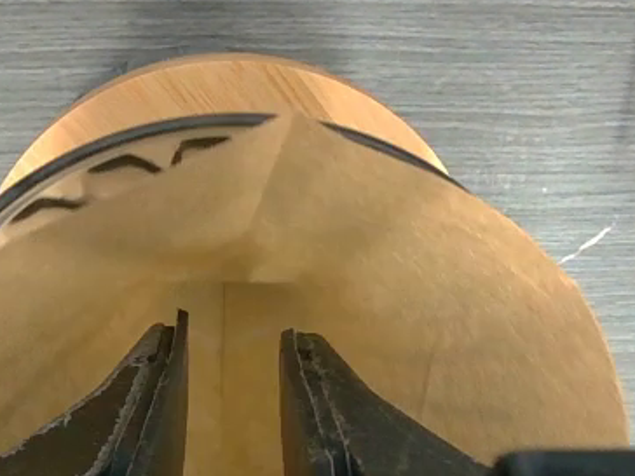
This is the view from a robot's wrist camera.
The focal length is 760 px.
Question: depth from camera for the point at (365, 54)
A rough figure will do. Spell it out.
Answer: Twenty-six centimetres.

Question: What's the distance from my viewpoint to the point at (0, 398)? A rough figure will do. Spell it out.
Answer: Twelve centimetres.

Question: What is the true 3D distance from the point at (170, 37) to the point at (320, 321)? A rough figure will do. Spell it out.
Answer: Fourteen centimetres.

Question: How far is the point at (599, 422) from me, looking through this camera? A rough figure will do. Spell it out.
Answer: Twelve centimetres.

